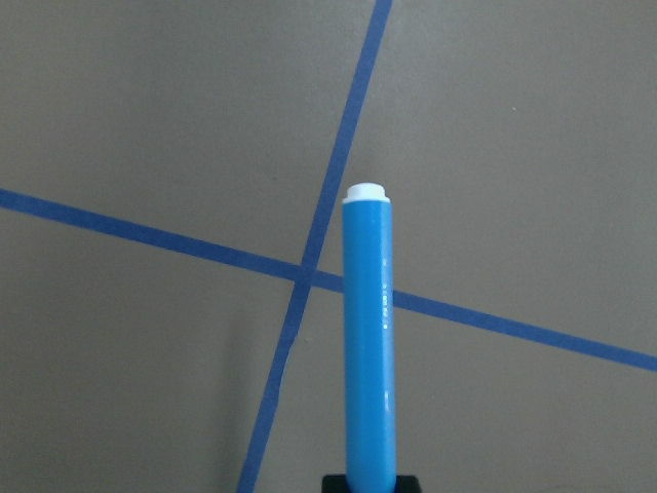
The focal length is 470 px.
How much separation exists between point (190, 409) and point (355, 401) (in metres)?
0.17

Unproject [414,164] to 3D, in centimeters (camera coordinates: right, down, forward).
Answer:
(5.4, -5.0, 29.7)

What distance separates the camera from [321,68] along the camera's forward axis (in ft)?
0.94

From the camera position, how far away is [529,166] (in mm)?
310

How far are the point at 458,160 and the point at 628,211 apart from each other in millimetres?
126

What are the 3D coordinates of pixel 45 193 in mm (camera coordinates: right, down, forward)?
(-157, -28, 263)

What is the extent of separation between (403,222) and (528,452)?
0.564ft

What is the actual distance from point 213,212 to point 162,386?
0.10 metres

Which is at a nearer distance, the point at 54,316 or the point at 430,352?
the point at 54,316

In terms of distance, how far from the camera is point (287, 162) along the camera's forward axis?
0.28m

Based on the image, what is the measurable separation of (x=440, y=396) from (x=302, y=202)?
15.0cm

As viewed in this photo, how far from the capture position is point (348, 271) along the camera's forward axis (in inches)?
5.79

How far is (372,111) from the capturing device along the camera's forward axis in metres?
0.29

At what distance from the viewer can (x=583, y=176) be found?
0.32 metres

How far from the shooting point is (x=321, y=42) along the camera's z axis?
28.8cm

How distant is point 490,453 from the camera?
30.5cm

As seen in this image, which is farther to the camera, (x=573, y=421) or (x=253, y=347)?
(x=573, y=421)

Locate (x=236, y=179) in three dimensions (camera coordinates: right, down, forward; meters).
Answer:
(-0.054, -0.039, 0.280)

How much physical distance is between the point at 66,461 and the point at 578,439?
12.50 inches

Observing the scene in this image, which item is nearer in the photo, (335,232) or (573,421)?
(335,232)

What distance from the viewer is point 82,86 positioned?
0.873 feet
